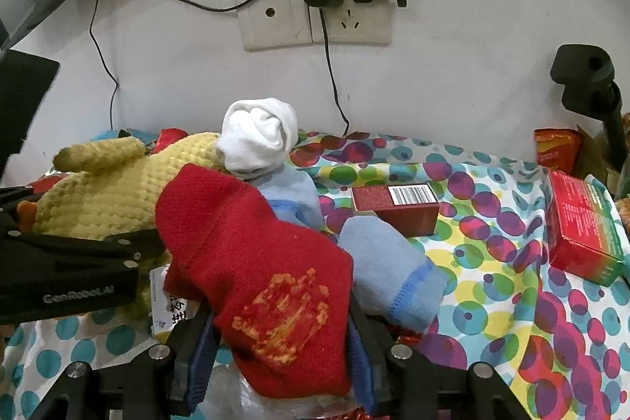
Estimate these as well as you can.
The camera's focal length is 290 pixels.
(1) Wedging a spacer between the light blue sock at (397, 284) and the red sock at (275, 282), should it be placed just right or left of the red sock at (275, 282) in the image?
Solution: right
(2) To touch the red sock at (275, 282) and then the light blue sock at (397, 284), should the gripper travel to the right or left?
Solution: right
